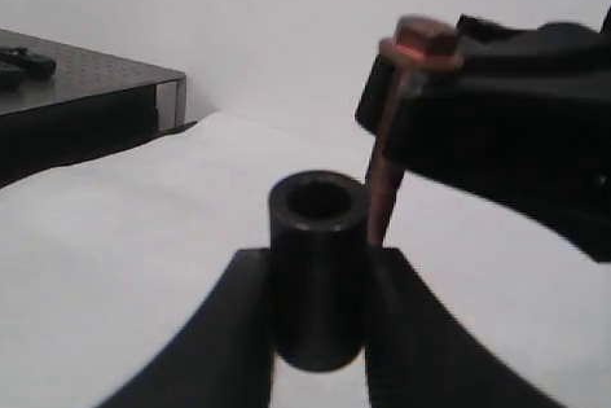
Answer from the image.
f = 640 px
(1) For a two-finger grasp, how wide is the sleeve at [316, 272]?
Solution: 0.7 inches
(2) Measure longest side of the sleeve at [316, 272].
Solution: 1.4 inches
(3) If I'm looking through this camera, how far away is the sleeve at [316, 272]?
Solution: 4.1 inches
